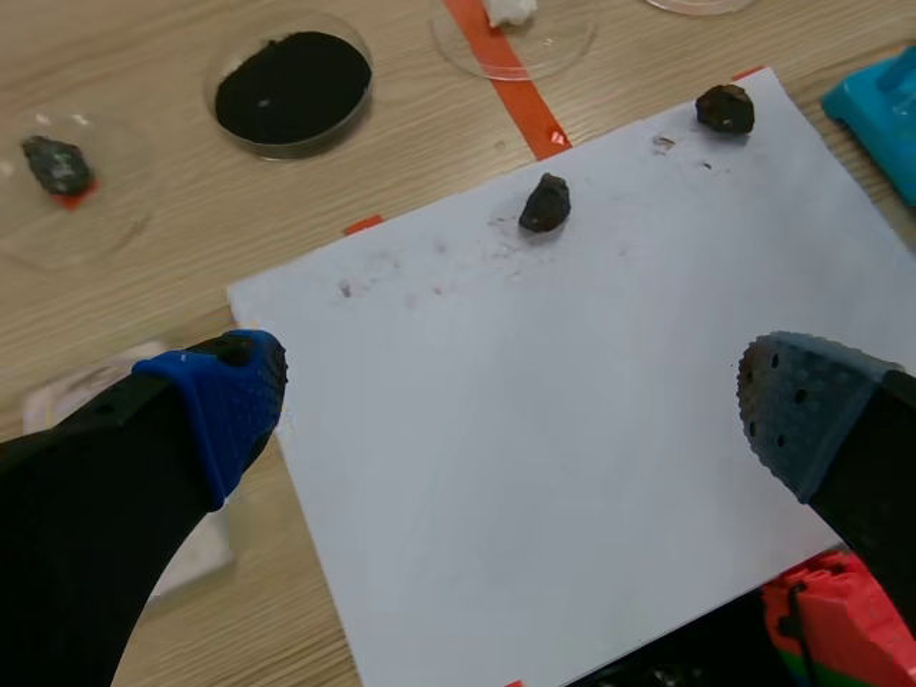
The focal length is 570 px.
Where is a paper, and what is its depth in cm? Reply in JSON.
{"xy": [573, 458], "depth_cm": 23.4}
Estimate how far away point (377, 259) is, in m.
0.27
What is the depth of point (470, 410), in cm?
24.2
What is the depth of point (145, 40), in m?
0.32
